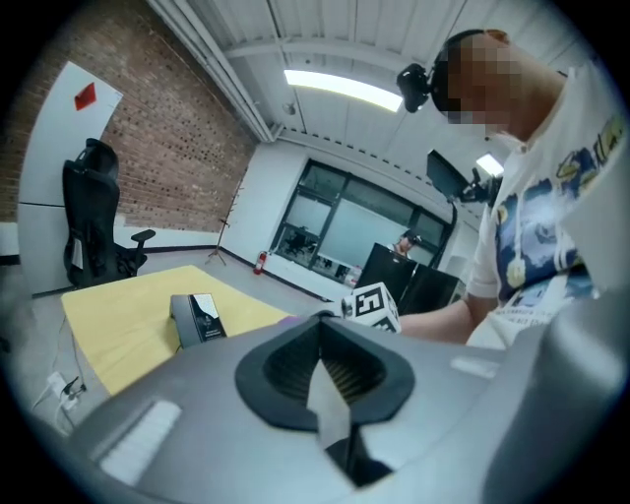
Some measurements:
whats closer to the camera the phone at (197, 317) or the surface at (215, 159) The phone at (197, 317).
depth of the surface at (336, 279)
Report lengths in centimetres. It's 287.5 centimetres away.
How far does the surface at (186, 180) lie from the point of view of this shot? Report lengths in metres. 1.556 metres or so.
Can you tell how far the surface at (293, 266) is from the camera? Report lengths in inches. It's roughly 109.4 inches from the lens.
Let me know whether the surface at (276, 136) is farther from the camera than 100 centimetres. yes
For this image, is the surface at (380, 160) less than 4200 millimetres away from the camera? yes
